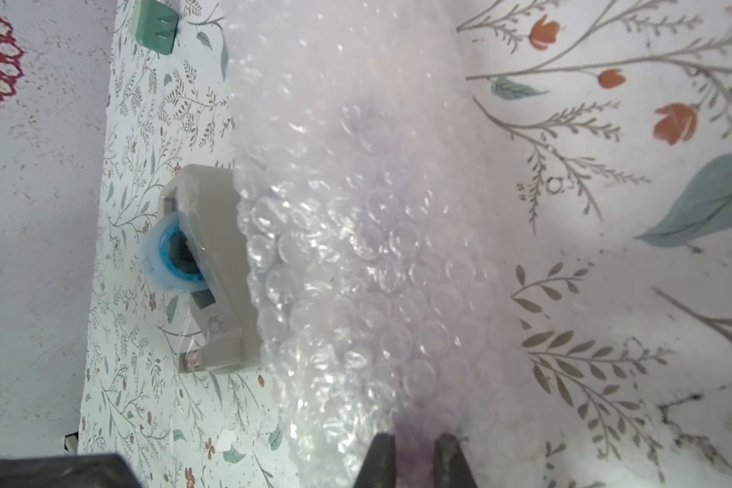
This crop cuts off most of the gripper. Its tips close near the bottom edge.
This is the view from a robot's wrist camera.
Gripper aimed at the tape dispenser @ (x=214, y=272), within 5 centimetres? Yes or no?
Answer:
no
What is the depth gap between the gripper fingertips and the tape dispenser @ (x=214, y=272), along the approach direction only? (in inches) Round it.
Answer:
That'd be 4 inches.
